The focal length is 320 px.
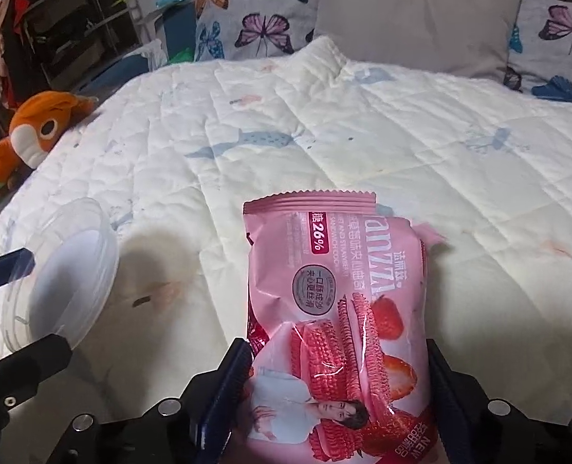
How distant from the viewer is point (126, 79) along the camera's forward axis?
49.50 inches

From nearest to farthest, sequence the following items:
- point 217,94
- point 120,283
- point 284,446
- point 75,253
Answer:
point 284,446 < point 75,253 < point 120,283 < point 217,94

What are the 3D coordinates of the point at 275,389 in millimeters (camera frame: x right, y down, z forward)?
(-5, 52, 97)

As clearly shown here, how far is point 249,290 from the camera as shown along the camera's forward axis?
11.7 cm

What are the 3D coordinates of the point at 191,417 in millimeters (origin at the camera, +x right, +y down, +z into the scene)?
(-27, 48, 72)

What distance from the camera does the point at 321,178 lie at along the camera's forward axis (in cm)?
20.2

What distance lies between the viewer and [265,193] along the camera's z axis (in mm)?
203

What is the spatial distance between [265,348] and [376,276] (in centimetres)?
4.8

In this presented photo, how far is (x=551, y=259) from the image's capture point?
0.426ft

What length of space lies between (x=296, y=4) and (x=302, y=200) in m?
1.00

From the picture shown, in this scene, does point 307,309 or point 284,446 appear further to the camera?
point 307,309

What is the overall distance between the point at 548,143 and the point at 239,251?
0.847ft

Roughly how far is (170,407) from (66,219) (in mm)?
147

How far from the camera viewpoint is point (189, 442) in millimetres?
68

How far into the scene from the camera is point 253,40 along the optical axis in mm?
918

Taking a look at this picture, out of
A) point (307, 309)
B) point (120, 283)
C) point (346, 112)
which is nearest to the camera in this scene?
point (307, 309)

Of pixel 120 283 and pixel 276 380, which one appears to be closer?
pixel 276 380

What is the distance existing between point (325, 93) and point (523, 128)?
0.18 meters

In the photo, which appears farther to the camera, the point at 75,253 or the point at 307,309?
the point at 75,253

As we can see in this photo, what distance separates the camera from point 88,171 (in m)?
0.30

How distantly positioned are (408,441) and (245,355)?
0.206ft

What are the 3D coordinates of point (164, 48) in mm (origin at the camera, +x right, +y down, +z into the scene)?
(-629, -913, 1302)

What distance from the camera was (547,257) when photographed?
0.431 ft
